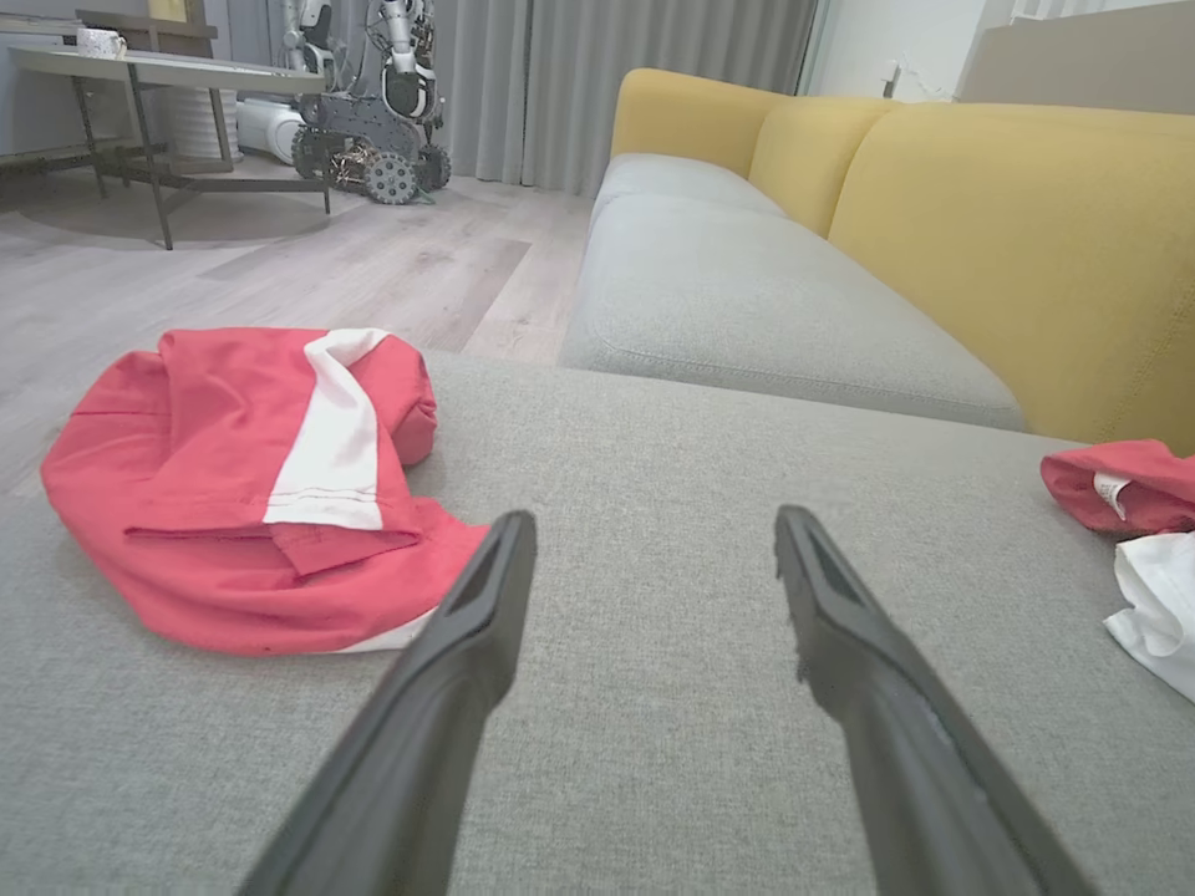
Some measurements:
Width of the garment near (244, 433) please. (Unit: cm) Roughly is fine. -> 14 centimeters
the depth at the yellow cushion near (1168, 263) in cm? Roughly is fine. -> 62 centimeters
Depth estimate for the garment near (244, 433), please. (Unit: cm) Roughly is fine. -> 26 centimeters
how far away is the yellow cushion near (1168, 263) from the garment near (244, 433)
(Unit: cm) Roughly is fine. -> 83 centimeters
